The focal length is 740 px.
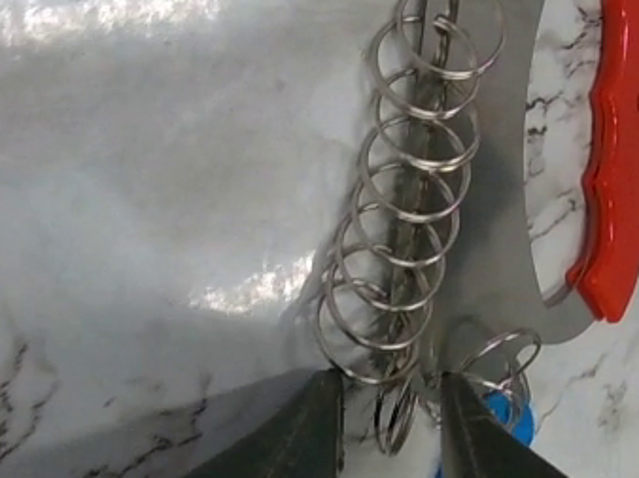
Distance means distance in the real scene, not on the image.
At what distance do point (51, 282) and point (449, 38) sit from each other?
92 mm

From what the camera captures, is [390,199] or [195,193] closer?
[195,193]

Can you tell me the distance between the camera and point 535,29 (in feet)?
0.573

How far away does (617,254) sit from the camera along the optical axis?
0.623ft

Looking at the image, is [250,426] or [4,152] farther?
[250,426]

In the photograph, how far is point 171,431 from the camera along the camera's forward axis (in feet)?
0.442

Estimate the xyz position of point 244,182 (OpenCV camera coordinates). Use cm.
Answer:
(-1.3, -1.0, 13.8)

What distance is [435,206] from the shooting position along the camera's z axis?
0.523 feet

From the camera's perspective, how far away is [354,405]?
0.513 feet

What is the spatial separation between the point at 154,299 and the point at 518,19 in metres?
0.104

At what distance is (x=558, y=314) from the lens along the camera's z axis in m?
0.189

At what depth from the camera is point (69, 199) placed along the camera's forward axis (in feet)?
0.402

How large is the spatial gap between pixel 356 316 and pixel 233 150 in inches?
1.69

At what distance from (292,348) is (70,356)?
41mm

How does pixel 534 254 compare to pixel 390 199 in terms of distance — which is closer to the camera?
pixel 390 199

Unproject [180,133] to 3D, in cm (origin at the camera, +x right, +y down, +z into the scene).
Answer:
(-2.3, -1.8, 13.1)

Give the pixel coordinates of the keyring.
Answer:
(466, 133)

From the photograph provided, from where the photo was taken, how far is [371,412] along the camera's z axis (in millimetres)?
159
